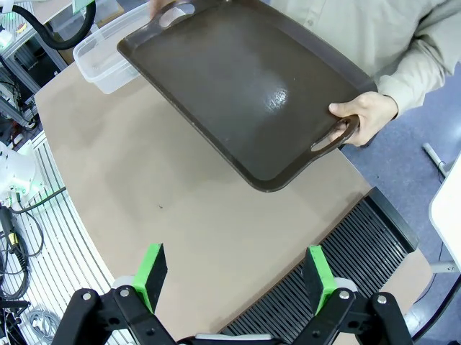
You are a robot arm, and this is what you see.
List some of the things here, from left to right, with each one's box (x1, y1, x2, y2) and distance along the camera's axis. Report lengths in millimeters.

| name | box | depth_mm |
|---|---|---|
| clear plastic container | [73, 3, 150, 94] | 695 |
| black ribbed mat | [222, 188, 418, 344] | 503 |

